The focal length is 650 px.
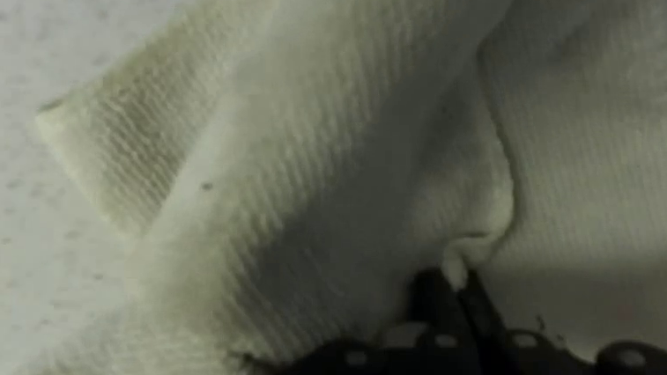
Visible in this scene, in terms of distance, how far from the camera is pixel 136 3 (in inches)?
5.63

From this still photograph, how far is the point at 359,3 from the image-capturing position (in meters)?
0.13

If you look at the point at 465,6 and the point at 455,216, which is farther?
the point at 455,216

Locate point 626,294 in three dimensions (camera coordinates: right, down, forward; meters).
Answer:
(0.075, 0.027, 0.165)

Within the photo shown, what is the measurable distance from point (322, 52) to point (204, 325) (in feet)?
0.20

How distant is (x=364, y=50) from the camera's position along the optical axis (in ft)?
0.42

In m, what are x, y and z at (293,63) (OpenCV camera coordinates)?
(-0.008, -0.025, 0.131)

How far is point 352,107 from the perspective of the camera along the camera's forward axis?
13.1 cm

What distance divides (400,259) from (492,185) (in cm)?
2.8

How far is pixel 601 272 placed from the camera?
0.16 m

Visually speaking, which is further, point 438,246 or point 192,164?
point 438,246

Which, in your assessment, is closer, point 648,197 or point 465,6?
point 465,6

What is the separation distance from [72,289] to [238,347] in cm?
6.5

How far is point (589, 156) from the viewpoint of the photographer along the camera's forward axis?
0.506 ft

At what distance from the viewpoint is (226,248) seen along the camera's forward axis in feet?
0.43

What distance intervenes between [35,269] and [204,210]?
2.72 inches

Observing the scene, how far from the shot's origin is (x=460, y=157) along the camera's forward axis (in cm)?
15.3

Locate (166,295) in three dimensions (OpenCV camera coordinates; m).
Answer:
(-0.036, 0.023, 0.138)

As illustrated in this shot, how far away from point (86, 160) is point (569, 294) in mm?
124

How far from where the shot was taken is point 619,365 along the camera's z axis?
0.384ft
